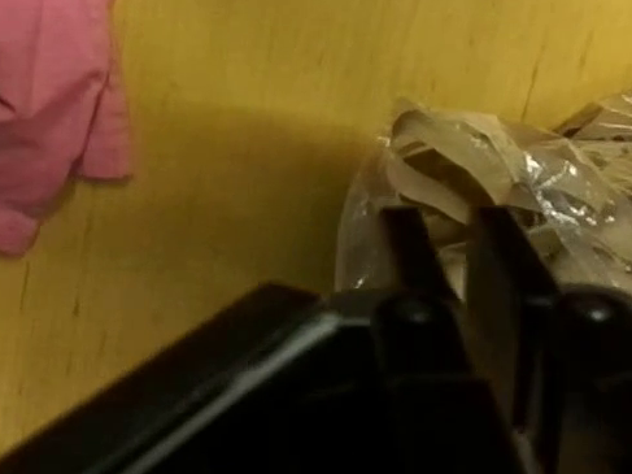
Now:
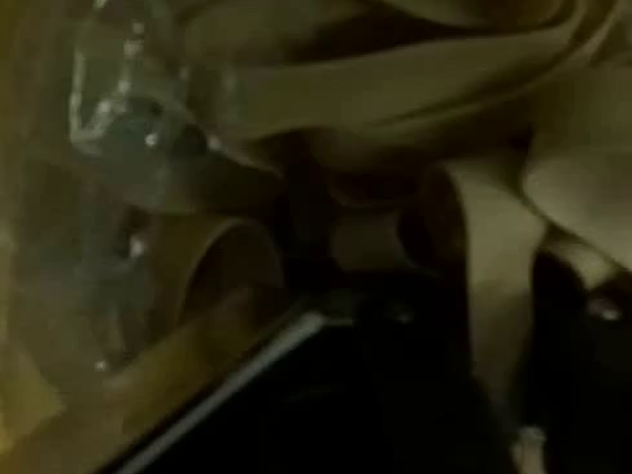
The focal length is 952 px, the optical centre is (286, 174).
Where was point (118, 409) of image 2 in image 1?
on the gripper
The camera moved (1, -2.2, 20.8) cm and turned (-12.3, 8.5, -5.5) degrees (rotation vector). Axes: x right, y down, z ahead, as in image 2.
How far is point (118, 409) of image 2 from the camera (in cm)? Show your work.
In image 1: it moves with the camera, so can't triangulate
Depth: about 10.6 cm
